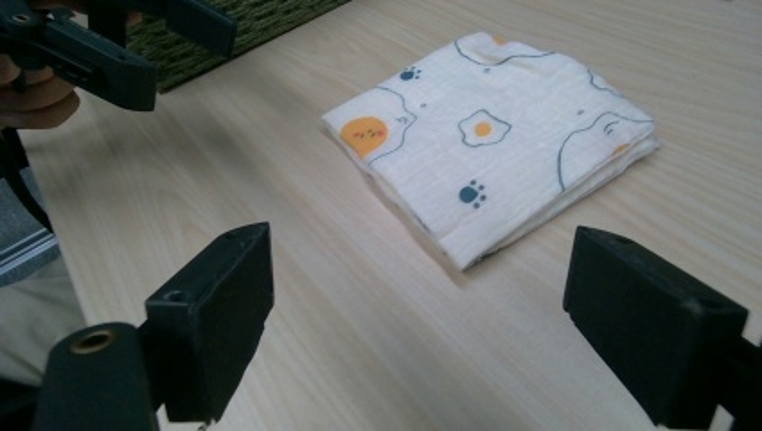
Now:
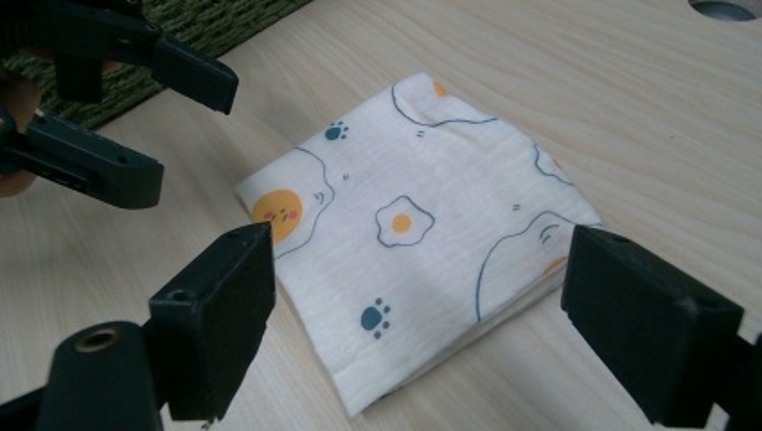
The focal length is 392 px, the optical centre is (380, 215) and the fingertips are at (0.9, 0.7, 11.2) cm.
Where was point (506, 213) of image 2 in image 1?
[573, 117]
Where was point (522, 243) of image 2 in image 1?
[590, 134]
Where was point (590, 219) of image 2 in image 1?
[643, 118]
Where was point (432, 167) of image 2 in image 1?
[502, 90]
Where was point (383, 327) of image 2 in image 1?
[480, 200]
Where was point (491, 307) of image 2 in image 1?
[573, 179]
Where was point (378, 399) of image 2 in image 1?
[482, 256]
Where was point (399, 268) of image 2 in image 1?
[487, 159]
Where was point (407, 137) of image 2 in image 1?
[475, 73]
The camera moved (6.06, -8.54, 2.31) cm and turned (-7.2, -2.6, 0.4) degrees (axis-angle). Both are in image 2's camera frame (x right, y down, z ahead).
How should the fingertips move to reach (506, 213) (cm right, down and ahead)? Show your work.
Same point in image 1: (573, 117)
Lens distortion: small
With the camera's turn undone = (573, 117) rotated by (7.2, 2.6, -0.4) degrees = (603, 58)
Parallax in y = 58 - 213 = -155 px
Pixels from centre = 58 - 215 = -157 px
Depth = (focal length * move down - pixels from centre * move ahead) / parallax = (392 * (-8.54) - (-157) * 2.31) / (-155) = (-3347.68 - (-362.67)) / (-155) = -2985.01 / (-155) = 19.3 cm
Right of the camera = (x - centre x) * depth / focal length = (506 - 380) * 19.3 / 392 = 6.2 cm
Down from the camera = (y - centre y) * depth / focal length = (213 - 215) * 19.3 / 392 = -0.1 cm
From the fingertips = (right, down, depth) - fingertips = (6.2, -0.1, 19.3) - (0.9, 0.7, 11.2) = (5.3, -0.8, 8.1) cm
Between the fingers? no
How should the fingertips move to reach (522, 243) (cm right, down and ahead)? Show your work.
Same point in image 1: (590, 134)
Lens distortion: small
With the camera's turn undone = (590, 134) rotated by (7.2, 2.6, -0.4) degrees = (621, 76)
Parallax in y = 76 - 243 = -167 px
Pixels from centre = 76 - 215 = -139 px
Depth = (focal length * move down - pixels from centre * move ahead) / parallax = (392 * (-8.54) - (-139) * 2.31) / (-167) = (-3347.68 - (-321.09)) / (-167) = -3026.59 / (-167) = 18.1 cm
Right of the camera = (x - centre x) * depth / focal length = (522 - 380) * 18.1 / 392 = 6.6 cm
Down from the camera = (y - centre y) * depth / focal length = (243 - 215) * 18.1 / 392 = 1.3 cm
From the fingertips = (right, down, depth) - fingertips = (6.6, 1.3, 18.1) - (0.9, 0.7, 11.2) = (5.7, 0.6, 6.9) cm
Between the fingers? no
